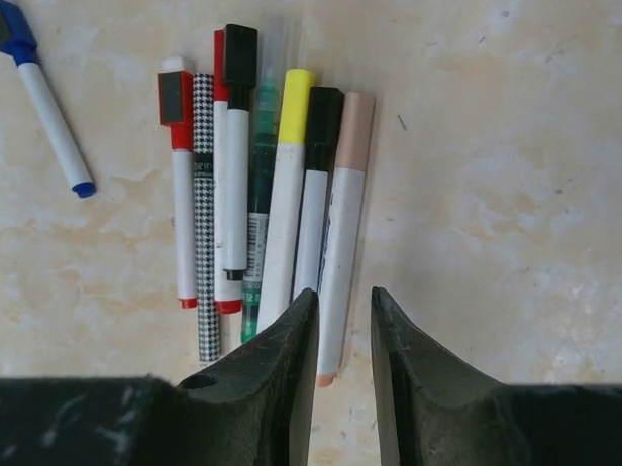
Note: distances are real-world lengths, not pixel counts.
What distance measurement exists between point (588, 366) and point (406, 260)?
0.08 m

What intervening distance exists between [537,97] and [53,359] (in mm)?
267

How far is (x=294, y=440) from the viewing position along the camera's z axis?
0.312 feet

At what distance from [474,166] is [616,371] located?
0.314ft

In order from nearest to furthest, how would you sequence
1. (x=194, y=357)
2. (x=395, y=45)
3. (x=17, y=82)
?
1. (x=395, y=45)
2. (x=194, y=357)
3. (x=17, y=82)

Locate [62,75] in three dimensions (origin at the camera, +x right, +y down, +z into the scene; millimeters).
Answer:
(-124, -79, 232)

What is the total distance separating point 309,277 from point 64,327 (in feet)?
0.47

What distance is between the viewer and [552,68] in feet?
0.51

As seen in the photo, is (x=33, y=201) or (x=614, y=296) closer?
(x=614, y=296)

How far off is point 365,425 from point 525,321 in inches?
3.23

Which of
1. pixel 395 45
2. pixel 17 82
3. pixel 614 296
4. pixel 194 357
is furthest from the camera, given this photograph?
pixel 17 82

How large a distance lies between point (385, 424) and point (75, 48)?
229 millimetres

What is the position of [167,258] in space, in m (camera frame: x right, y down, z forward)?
(-0.068, 0.012, 0.217)

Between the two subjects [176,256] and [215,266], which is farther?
[176,256]

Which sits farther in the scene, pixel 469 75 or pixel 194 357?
pixel 194 357

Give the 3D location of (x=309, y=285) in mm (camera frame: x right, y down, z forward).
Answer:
(0, 22, 185)

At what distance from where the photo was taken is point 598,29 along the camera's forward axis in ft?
0.49

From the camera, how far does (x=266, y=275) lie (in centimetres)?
18.8

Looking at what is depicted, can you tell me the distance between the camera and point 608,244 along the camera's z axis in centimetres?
15.2

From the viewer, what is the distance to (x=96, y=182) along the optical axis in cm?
22.9

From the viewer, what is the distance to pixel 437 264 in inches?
6.86

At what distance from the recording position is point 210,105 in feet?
0.65

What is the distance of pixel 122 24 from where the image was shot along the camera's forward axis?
219 mm
